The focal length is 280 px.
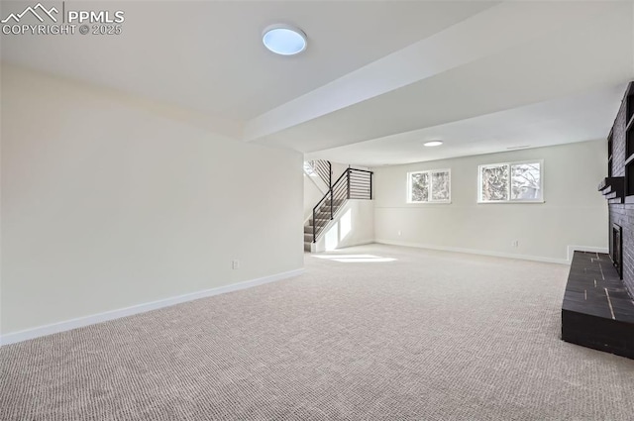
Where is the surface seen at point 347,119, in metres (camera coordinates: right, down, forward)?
(0.32, -0.95, 2.92)

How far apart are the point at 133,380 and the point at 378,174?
7.92m

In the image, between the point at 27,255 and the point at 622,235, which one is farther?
the point at 622,235

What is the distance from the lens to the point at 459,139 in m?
5.00

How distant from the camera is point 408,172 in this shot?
26.4 ft

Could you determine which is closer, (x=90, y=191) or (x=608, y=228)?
(x=90, y=191)

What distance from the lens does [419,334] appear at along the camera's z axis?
250cm

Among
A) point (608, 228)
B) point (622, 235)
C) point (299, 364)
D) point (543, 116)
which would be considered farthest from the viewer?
point (608, 228)

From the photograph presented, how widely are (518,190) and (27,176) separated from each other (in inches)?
306

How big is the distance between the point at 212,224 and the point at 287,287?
53.2 inches

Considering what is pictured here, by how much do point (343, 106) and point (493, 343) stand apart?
7.92 feet

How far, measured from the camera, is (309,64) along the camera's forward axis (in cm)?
232

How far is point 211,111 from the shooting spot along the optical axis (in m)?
3.47

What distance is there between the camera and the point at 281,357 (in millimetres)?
2135

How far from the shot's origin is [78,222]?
2.66 metres

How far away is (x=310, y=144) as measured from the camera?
4.09 metres

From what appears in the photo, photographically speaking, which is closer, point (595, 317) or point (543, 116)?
point (595, 317)

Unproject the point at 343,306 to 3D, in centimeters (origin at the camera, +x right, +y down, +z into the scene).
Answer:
(30, 110, 321)

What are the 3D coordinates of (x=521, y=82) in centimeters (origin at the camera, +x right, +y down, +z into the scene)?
(154, -96, 211)

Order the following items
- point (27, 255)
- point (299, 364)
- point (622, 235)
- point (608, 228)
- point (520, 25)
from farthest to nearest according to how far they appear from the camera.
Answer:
point (608, 228) > point (622, 235) > point (27, 255) > point (299, 364) > point (520, 25)

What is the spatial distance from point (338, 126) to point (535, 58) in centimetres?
181

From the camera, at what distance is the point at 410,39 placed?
200 cm

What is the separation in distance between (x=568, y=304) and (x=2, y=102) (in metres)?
5.10
